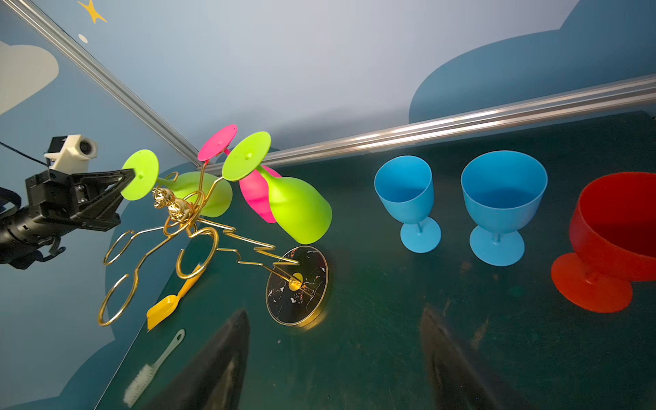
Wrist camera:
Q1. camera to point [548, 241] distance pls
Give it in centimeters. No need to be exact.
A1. 36 cm

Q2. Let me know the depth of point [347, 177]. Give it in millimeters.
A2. 635 mm

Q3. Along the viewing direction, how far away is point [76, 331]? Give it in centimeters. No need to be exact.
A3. 61 cm

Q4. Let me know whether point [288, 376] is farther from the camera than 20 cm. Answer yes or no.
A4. yes

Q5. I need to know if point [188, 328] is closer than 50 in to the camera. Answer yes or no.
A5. yes

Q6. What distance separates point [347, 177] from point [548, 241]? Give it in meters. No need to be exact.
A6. 0.42 m

